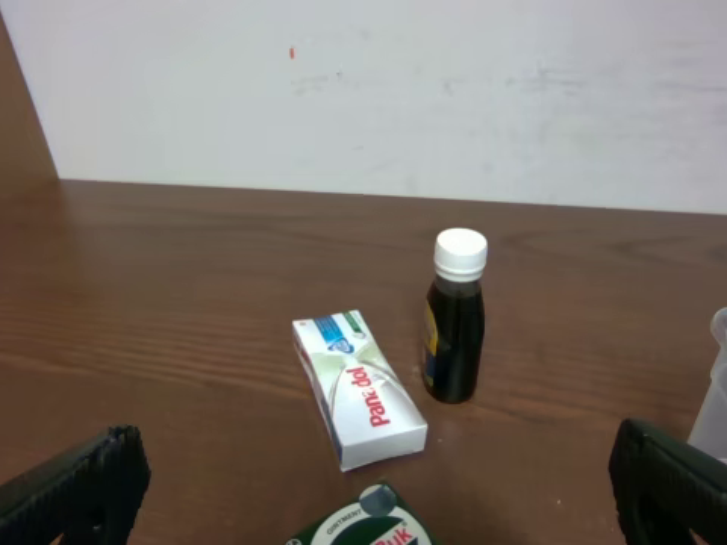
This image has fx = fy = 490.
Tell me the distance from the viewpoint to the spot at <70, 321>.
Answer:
The spot at <70, 321> lies at roughly 40.1 cm from the camera.
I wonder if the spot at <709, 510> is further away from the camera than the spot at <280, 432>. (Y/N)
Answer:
N
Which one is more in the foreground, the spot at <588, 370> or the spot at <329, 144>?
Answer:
Between the spot at <588, 370> and the spot at <329, 144>, the one that comes first in depth is the spot at <588, 370>.
